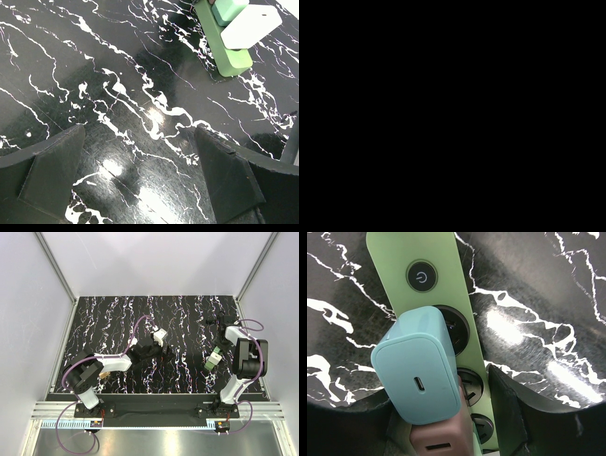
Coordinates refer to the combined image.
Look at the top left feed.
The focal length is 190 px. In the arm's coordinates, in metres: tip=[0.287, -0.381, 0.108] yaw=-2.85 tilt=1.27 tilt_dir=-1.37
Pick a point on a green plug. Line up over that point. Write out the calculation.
Green plug: pixel (230, 3)
Spot straight below the gripper: (120, 152)
Offset right in the picture ~ 0.136 m
Offset up in the picture ~ 0.207 m
Picture right, in the arm's axes = (cos(yaw), sin(yaw)) = (cos(-2.85), sin(-2.85)) = (-0.958, -0.287)
Picture up, in the arm's axes = (-sin(yaw), cos(yaw)) = (0.287, -0.958)
Move = offset right * picture right + offset up * picture up = 0.136 * (-0.958, -0.287) + 0.207 * (0.287, -0.958) = (-0.071, -0.237) m
Goal = tip + move = (0.287, -0.381) + (-0.071, -0.237) = (0.216, -0.618) m
Length of the move = sqrt((-0.071)**2 + (-0.237)**2) = 0.247 m
Lined up already (within 0.02 m)? 0.247 >= 0.02, so no
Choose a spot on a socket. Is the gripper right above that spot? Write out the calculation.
Socket: pixel (215, 42)
Spot straight below the gripper: (120, 152)
Offset right in the picture ~ 0.140 m
Offset up in the picture ~ 0.175 m
Picture right, in the arm's axes = (cos(yaw), sin(yaw)) = (cos(-2.85), sin(-2.85)) = (-0.958, -0.287)
Picture up, in the arm's axes = (-sin(yaw), cos(yaw)) = (0.287, -0.958)
Move = offset right * picture right + offset up * picture up = 0.140 * (-0.958, -0.287) + 0.175 * (0.287, -0.958) = (-0.084, -0.208) m
Goal = tip + move = (0.287, -0.381) + (-0.084, -0.208) = (0.203, -0.589) m
Length of the move = sqrt((-0.084)**2 + (-0.208)**2) = 0.224 m
Lined up (within 0.02 m)? 0.224 >= 0.02, so no
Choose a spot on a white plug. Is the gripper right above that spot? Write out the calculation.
White plug: pixel (250, 25)
Spot straight below the gripper: (120, 152)
Offset right in the picture ~ 0.144 m
Offset up in the picture ~ 0.153 m
Picture right, in the arm's axes = (cos(yaw), sin(yaw)) = (cos(-2.85), sin(-2.85)) = (-0.958, -0.287)
Picture up, in the arm's axes = (-sin(yaw), cos(yaw)) = (0.287, -0.958)
Move = offset right * picture right + offset up * picture up = 0.144 * (-0.958, -0.287) + 0.153 * (0.287, -0.958) = (-0.094, -0.188) m
Goal = tip + move = (0.287, -0.381) + (-0.094, -0.188) = (0.193, -0.569) m
Length of the move = sqrt((-0.094)**2 + (-0.188)**2) = 0.210 m
Lined up (within 0.02 m)? 0.210 >= 0.02, so no
